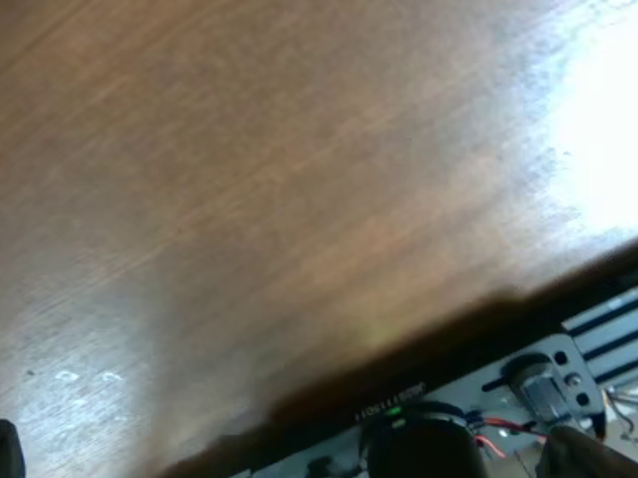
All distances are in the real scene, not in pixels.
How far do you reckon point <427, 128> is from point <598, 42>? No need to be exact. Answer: Around 8 centimeters, point to point.
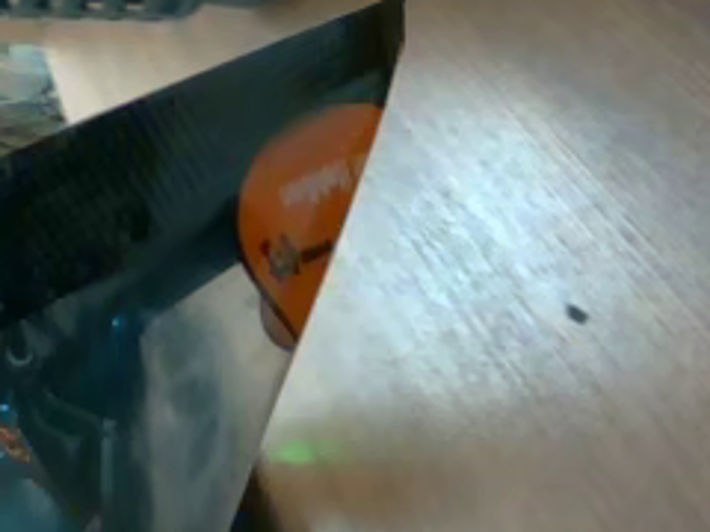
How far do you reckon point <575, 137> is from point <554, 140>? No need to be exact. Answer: Around 1 centimeter, point to point.
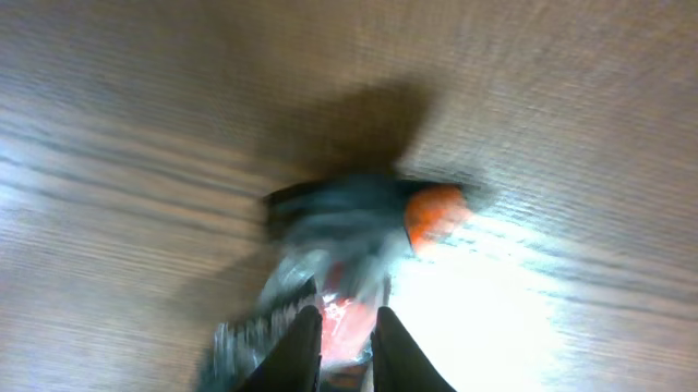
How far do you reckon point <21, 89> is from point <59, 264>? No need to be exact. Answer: Around 7 centimeters, point to point.
